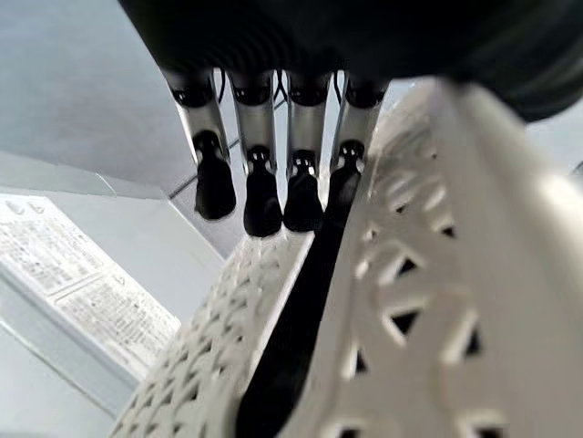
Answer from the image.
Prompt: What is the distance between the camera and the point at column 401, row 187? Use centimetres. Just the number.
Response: 9.3

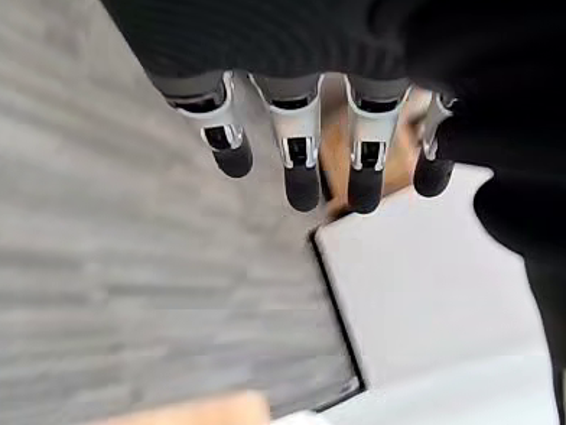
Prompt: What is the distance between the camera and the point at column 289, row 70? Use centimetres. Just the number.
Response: 7.7

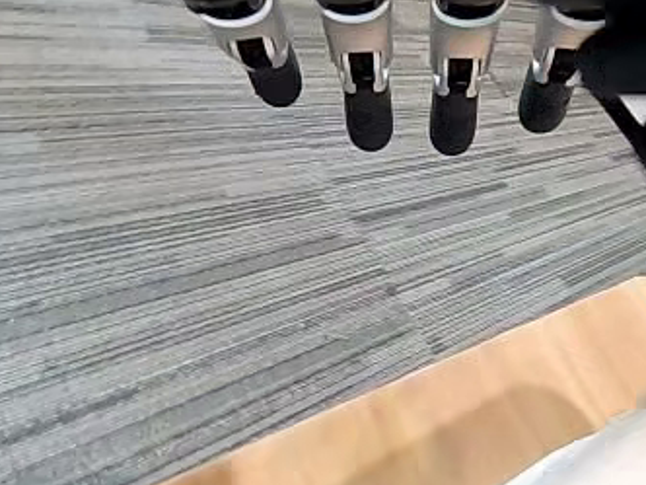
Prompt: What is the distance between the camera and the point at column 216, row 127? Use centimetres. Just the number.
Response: 84.6

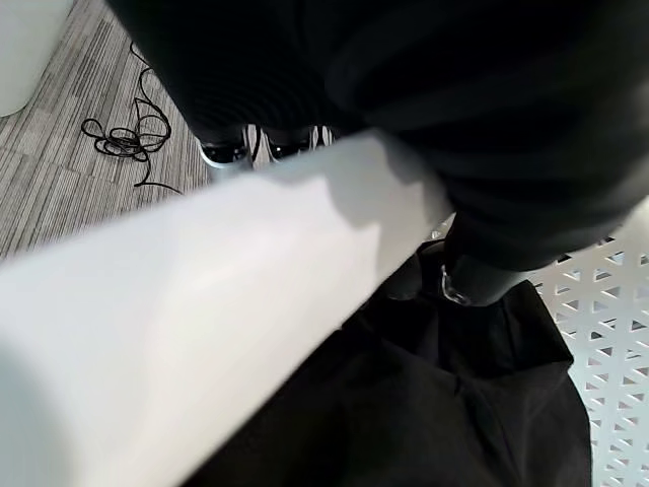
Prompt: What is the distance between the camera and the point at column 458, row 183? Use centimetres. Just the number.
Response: 6.8

